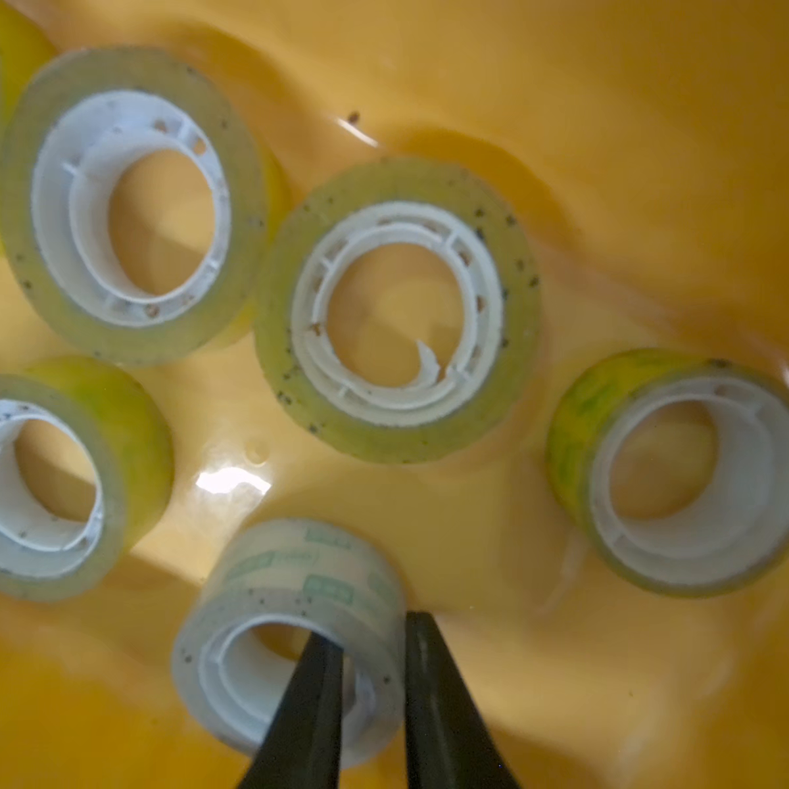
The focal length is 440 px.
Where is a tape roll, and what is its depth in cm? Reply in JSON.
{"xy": [697, 551], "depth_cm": 8.1}
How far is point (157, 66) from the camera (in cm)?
7.1
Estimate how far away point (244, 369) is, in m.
0.097
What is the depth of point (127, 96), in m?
0.073
